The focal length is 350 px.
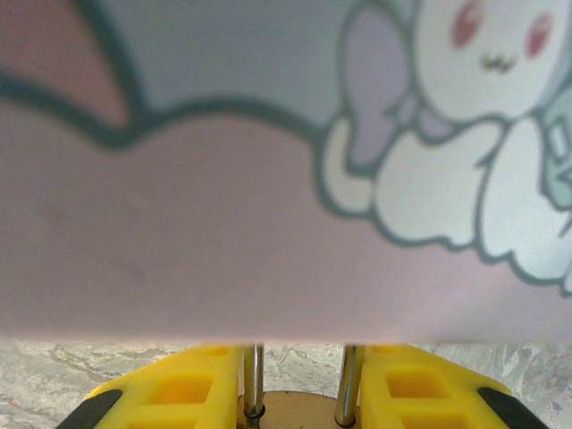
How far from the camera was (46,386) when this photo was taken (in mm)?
107

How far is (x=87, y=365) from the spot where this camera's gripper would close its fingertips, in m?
0.068

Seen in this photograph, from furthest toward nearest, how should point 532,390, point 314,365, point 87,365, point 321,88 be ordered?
point 532,390 > point 314,365 > point 87,365 > point 321,88

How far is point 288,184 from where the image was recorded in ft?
0.153

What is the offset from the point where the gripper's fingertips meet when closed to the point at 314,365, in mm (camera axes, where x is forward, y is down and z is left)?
(76, 38, -13)

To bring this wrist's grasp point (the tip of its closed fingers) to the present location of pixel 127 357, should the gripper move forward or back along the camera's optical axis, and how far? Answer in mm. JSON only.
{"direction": "forward", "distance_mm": 23}

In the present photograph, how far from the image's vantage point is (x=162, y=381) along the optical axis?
67 mm

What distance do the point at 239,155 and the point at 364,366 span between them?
0.050m

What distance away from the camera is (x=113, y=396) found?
0.061m

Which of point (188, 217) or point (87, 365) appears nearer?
point (188, 217)

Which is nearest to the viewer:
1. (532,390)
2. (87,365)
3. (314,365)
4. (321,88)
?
(321,88)

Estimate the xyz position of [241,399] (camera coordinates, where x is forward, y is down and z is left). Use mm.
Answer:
(77, 41, 9)

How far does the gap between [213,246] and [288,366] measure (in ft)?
0.426

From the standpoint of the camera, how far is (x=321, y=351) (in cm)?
16.6

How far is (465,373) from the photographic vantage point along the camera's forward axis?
65mm

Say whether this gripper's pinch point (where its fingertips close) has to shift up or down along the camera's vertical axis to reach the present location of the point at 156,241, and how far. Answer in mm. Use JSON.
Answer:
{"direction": "up", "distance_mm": 31}

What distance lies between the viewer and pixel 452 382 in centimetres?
6.2

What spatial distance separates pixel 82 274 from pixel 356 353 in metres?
0.054

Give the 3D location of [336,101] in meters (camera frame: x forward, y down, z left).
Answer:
(0.043, -0.014, -0.007)

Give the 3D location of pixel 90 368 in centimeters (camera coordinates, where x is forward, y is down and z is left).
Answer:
(11.2, 5.0, 6.2)

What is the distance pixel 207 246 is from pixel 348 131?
0.024 m

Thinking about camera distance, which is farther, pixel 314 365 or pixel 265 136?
pixel 314 365

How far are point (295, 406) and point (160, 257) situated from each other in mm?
52

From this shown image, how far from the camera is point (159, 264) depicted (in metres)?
0.049

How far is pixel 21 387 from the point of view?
0.104 meters

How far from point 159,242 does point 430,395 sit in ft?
0.187

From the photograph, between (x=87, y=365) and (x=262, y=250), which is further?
(x=87, y=365)
